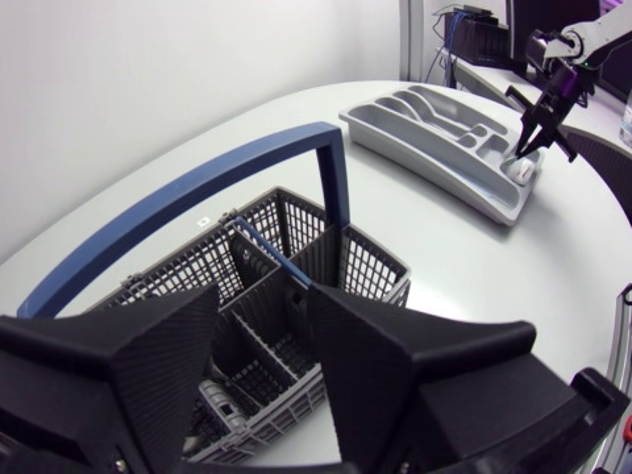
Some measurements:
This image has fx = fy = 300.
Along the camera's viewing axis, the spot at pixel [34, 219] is 0.400m out.
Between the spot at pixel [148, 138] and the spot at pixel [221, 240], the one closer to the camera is the spot at pixel [221, 240].
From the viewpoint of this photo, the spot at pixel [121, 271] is 0.355m away.
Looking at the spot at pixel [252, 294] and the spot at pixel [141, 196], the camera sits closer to the spot at pixel [252, 294].
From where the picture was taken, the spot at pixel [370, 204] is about 0.432m away.
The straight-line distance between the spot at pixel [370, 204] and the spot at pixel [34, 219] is 0.639m.
